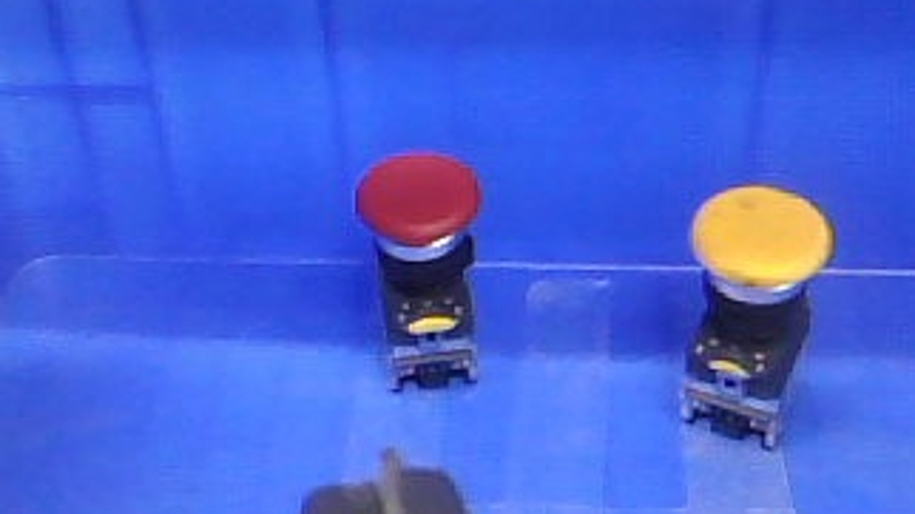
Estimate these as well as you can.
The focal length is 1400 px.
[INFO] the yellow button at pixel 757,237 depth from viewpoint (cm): 40.0
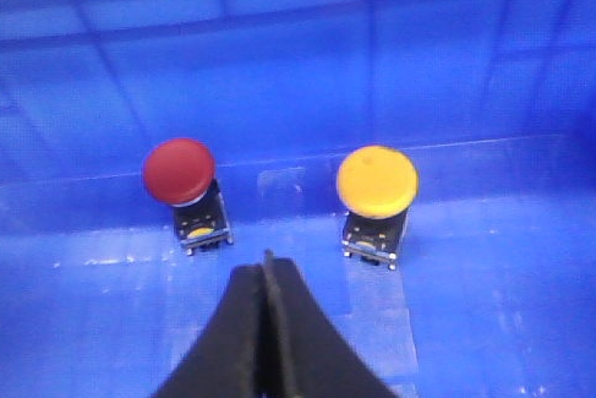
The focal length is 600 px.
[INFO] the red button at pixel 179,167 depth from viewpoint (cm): 31.5
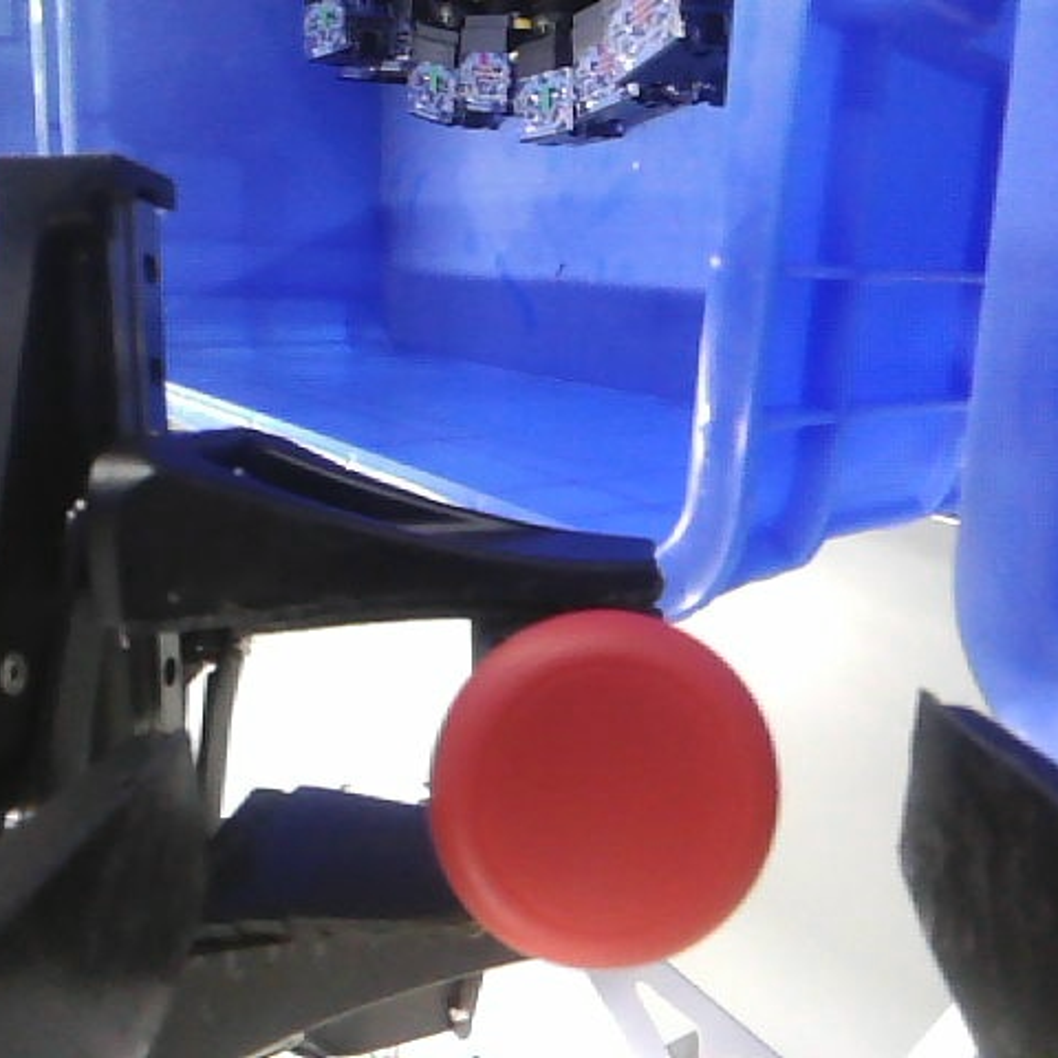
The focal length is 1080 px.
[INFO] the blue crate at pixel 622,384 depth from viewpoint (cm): 44.7
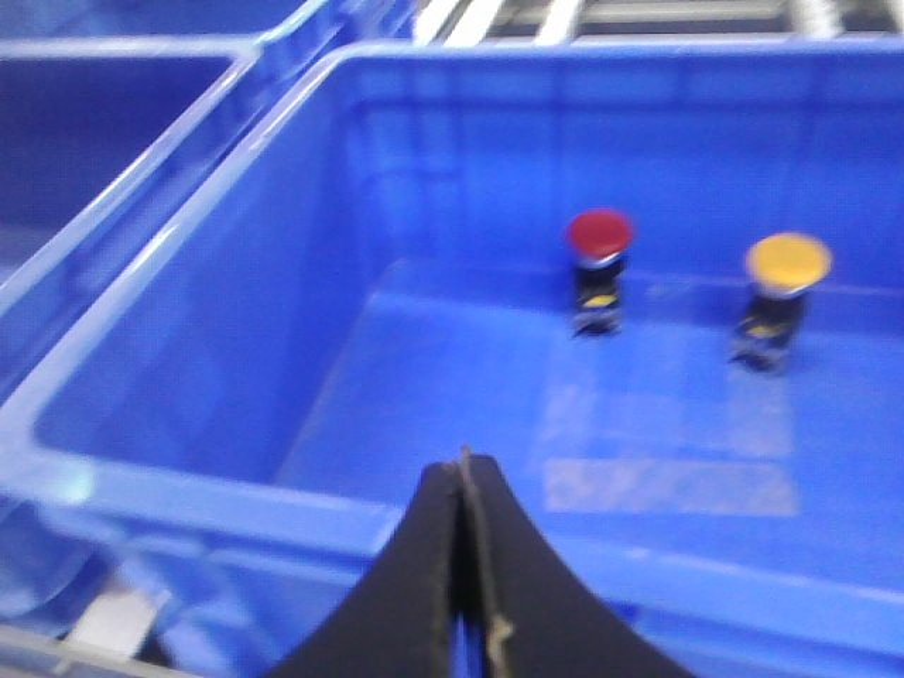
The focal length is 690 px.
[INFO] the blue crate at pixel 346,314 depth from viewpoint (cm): 47.4
